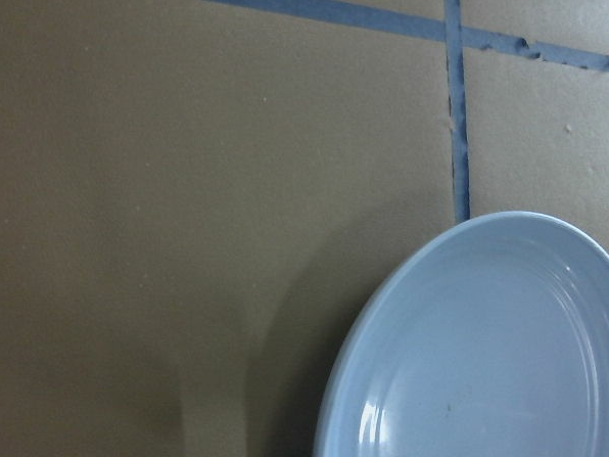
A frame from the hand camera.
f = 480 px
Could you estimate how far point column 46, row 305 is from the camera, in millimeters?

151 millimeters

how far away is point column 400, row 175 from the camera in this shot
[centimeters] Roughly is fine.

21 centimeters

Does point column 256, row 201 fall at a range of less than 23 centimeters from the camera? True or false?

true

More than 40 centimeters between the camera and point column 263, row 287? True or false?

false

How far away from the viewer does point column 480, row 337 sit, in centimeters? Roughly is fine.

22 centimeters

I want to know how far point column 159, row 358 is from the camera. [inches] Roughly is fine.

6 inches

